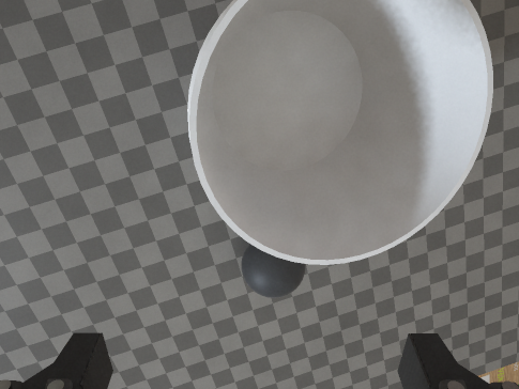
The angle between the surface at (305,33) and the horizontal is 0°.
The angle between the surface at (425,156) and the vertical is 4°.
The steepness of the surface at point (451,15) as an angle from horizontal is 89°.
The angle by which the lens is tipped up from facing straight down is 24°.
